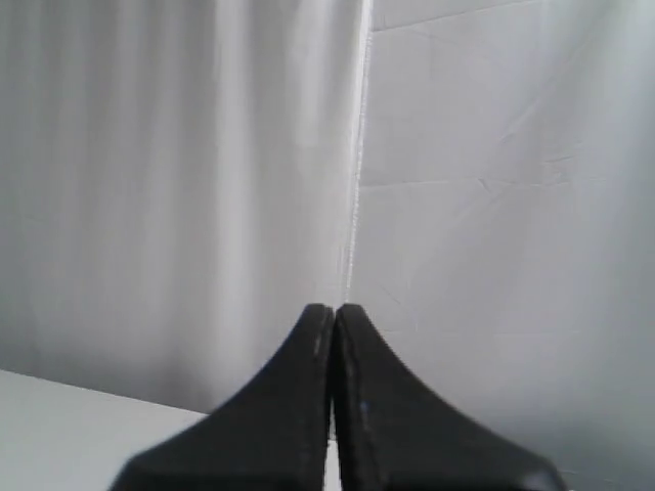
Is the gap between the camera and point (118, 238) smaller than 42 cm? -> Nope
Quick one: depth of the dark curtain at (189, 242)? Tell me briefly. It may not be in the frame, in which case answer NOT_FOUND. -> NOT_FOUND
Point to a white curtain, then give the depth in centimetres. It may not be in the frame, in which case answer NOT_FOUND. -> (174, 185), 95.8 cm
